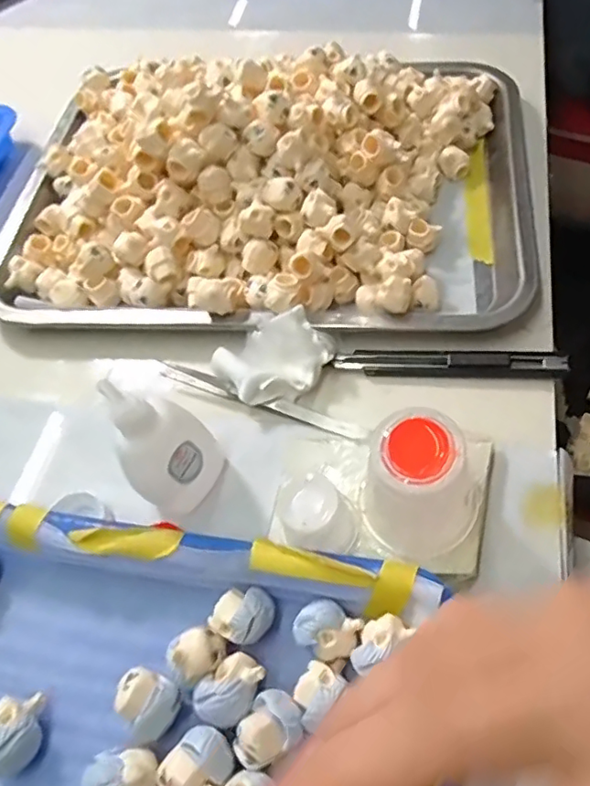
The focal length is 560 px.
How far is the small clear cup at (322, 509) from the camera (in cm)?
26.2
